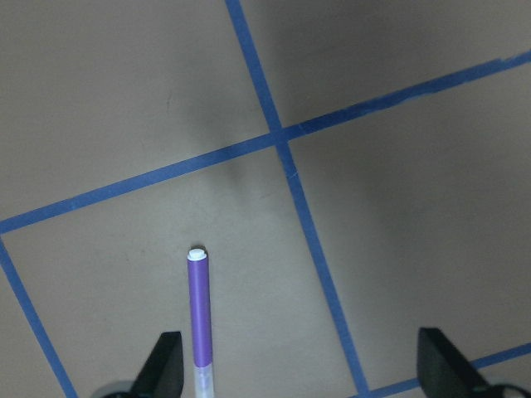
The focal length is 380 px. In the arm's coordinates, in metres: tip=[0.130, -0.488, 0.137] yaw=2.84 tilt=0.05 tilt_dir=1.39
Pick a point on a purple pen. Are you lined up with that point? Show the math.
Purple pen: at (197, 320)
Spot straight below the gripper: (283, 242)
Gap right in the image ≈ -0.070 m
Gap up in the image ≈ -0.060 m
Image right, in the arm's axes = (cos(yaw), sin(yaw)) = (cos(2.84), sin(2.84)) = (-0.955, 0.297)
Image up, in the arm's axes = (-sin(yaw), cos(yaw)) = (-0.297, -0.955)
Move = gap right × image right + gap up × image up = -0.070 × (-0.955, 0.297) + (-0.060) × (-0.297, -0.955) = (0.085, 0.037) m
New position = tip + move = (0.130, -0.488) + (0.085, 0.037) = (0.215, -0.451) m
Distance to move = √(0.085² + 0.037²) = 0.093 m
Lined up (within 0.02 m)? 0.093 ≥ 0.02, so no
